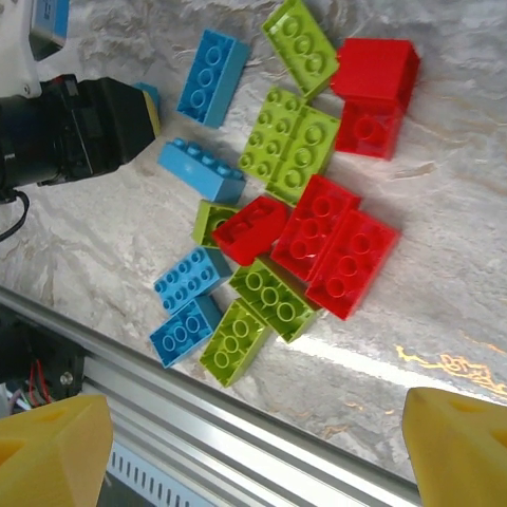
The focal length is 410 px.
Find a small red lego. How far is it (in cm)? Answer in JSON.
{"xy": [363, 242], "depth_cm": 25.3}
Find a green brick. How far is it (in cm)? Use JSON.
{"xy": [242, 333], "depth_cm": 30.8}
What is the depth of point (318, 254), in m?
0.27
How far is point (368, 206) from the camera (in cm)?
27.0
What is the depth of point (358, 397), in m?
0.28
